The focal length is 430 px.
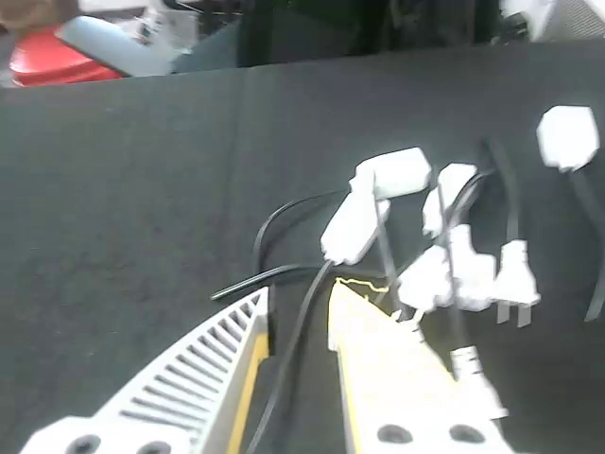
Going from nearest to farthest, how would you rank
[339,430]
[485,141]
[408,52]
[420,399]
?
[420,399] < [339,430] < [485,141] < [408,52]

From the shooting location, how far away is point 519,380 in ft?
0.810

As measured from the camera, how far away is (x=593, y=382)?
0.244 meters

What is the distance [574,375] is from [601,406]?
0.066ft

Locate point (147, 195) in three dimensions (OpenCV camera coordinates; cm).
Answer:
(-11.2, -2.0, 33.4)

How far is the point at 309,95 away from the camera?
38.1 centimetres

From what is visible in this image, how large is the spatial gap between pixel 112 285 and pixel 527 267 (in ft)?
0.909

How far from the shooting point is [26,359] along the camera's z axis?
27.1cm

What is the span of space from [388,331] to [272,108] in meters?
0.301

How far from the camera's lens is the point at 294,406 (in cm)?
24.7

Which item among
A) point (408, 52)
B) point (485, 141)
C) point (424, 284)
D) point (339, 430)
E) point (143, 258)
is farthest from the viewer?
point (408, 52)

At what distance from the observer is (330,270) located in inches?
11.39

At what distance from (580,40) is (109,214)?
0.441 meters

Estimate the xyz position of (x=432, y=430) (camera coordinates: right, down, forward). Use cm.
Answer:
(2.4, 3.6, 7.4)

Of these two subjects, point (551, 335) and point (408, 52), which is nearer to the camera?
point (551, 335)

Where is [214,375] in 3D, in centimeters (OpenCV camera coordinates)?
(-1.6, 3.2, 8.9)

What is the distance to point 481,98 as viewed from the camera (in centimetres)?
36.3

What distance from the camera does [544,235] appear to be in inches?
11.53

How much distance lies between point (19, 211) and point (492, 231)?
35.1 centimetres

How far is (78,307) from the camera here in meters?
0.287

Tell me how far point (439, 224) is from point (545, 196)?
0.091 meters

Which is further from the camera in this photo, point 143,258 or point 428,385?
point 143,258

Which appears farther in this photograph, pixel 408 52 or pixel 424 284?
pixel 408 52
